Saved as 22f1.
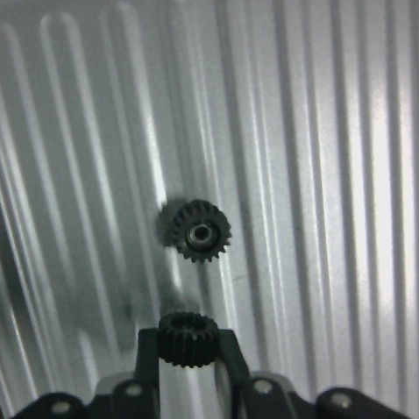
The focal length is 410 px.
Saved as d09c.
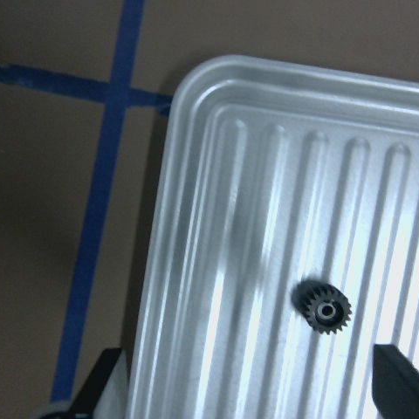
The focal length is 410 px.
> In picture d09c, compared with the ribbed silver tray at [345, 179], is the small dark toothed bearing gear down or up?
down
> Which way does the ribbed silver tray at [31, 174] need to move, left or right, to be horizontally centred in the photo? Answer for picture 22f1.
right
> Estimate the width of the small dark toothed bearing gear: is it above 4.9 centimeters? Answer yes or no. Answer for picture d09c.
no
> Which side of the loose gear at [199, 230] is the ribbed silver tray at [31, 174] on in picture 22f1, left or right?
left
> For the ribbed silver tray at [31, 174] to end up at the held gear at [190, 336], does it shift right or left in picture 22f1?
right
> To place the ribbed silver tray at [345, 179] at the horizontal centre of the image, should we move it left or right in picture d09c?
left
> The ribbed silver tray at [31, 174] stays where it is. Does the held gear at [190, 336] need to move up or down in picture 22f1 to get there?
up
